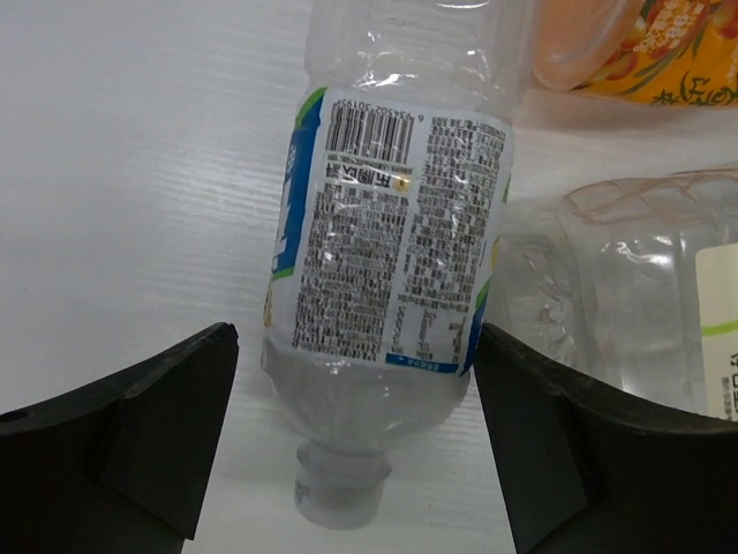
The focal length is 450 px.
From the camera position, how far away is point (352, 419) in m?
0.125

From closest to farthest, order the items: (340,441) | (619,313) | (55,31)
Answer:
(619,313) → (340,441) → (55,31)

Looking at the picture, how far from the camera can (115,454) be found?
0.081 metres

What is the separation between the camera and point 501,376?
0.121m

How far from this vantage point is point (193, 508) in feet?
0.378

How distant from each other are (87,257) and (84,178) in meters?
0.031

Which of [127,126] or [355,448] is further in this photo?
[127,126]

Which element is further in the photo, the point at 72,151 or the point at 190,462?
the point at 72,151

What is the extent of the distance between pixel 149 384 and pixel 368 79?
89 mm

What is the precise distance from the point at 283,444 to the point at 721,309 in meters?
0.155

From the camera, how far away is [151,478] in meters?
0.094

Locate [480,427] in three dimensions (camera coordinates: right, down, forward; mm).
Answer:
(44, 59, 185)

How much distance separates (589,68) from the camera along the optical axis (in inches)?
5.07

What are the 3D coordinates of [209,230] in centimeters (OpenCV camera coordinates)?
(-6.4, -2.1, 17.7)

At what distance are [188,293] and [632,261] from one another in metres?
0.153

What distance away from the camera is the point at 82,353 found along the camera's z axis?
180 mm

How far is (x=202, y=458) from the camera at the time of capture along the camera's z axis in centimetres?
12.1

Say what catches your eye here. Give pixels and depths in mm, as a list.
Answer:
- orange bottle (634, 46): 119 mm
